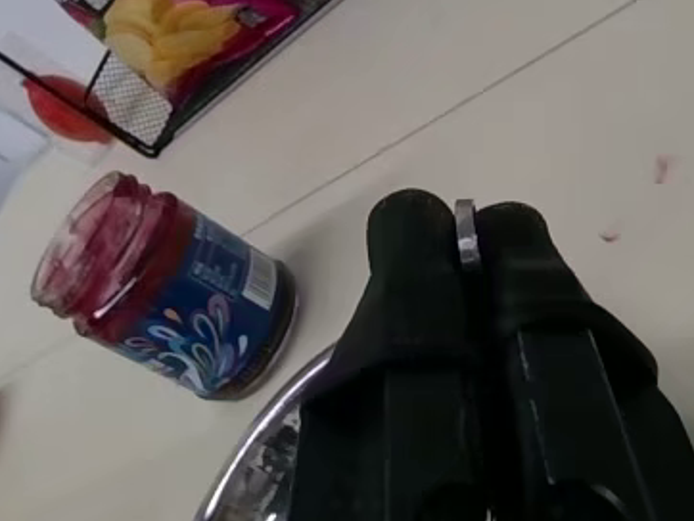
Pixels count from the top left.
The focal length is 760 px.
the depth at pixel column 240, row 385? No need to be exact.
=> The depth is 279 millimetres.
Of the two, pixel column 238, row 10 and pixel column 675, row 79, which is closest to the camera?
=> Pixel column 675, row 79 sits closer.
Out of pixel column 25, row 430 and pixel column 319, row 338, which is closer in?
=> Should be pixel column 319, row 338.
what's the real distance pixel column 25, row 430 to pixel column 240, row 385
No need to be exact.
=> I get 232 millimetres.
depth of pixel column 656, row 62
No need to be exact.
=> The camera is 208 millimetres from pixel column 656, row 62.
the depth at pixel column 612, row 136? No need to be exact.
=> Roughly 206 millimetres from the viewpoint.
